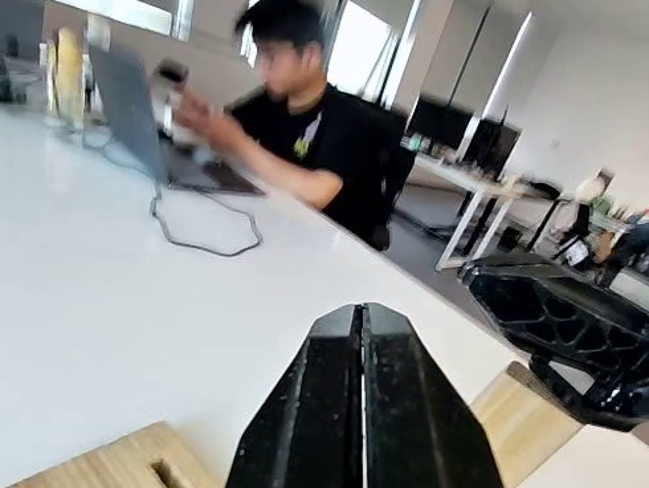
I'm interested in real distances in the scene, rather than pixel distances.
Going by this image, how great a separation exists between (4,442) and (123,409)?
79 millimetres

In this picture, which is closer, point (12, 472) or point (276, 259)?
point (12, 472)

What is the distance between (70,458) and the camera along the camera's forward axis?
0.292m

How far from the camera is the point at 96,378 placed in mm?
364

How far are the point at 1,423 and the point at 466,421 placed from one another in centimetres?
37.4

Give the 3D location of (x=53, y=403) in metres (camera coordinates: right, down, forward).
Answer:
(-0.220, 0.130, 0.330)

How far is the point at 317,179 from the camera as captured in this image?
3.564 ft

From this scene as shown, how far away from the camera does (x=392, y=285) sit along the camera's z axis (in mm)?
752

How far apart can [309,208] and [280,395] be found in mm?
967

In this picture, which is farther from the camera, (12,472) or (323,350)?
(12,472)

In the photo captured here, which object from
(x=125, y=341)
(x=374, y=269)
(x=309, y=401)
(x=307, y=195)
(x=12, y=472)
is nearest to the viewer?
(x=309, y=401)

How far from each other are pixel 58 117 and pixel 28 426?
2.931ft

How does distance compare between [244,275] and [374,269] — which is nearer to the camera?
[244,275]

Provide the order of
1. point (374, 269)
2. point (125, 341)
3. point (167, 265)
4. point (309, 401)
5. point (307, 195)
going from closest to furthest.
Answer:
1. point (309, 401)
2. point (125, 341)
3. point (167, 265)
4. point (374, 269)
5. point (307, 195)

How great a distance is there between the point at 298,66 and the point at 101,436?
1027 mm

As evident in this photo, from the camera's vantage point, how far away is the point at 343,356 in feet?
0.225

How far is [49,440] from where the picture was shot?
300 mm

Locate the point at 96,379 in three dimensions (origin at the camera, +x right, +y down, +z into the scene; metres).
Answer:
(-0.204, 0.122, 0.363)

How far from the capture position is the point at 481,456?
0.172ft

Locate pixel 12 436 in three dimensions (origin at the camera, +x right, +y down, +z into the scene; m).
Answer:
(-0.229, 0.142, 0.295)

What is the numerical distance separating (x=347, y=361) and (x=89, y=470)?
28.7cm

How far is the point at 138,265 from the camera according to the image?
55.2 cm

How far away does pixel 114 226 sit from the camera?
0.635m
